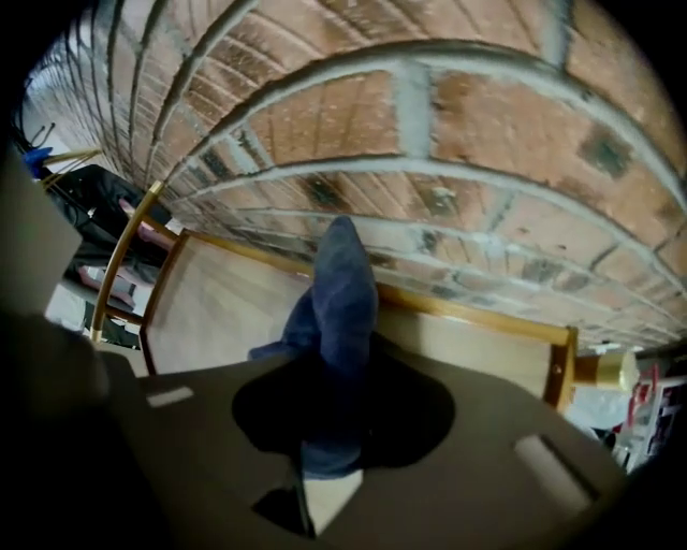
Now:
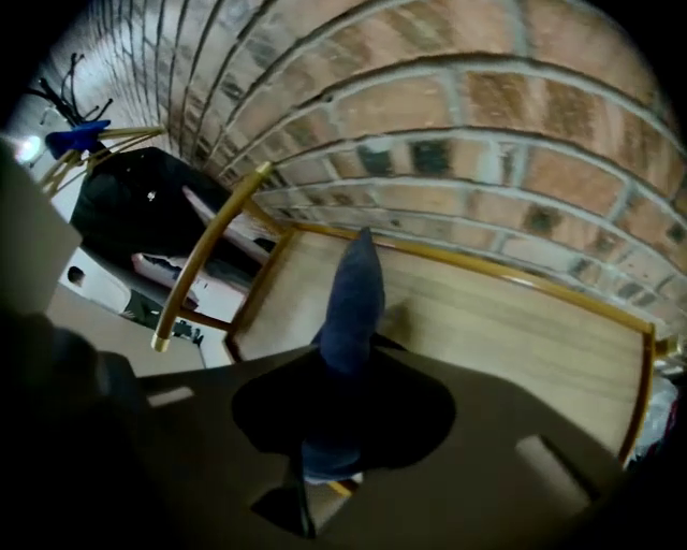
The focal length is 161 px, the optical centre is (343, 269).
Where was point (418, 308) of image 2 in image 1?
[216, 295]
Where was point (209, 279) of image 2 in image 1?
[145, 285]
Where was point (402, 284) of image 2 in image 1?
[215, 275]
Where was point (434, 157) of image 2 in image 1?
[214, 165]
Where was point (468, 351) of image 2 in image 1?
[234, 333]
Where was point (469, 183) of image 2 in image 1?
[244, 177]
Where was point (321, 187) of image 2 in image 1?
[194, 197]
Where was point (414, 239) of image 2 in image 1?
[268, 233]
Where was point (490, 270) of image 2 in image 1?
[261, 257]
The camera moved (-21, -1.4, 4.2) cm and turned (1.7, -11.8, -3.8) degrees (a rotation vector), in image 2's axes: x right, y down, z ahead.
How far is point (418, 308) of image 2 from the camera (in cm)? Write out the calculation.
Same point in image 1: (216, 295)
Lens distortion: too large to triangulate
Estimated depth ≈ 16.7 cm
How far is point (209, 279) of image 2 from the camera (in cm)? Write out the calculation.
Same point in image 1: (145, 285)
Lens distortion: too large to triangulate
Estimated depth ≈ 55.9 cm
